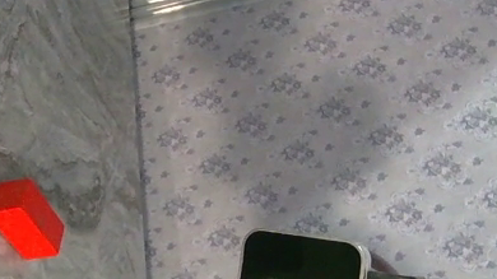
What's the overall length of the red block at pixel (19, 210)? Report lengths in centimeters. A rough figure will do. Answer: roughly 7 centimeters
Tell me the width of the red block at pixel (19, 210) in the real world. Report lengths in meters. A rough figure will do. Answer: roughly 0.04 meters
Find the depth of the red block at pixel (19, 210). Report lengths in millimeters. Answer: roughly 352 millimeters
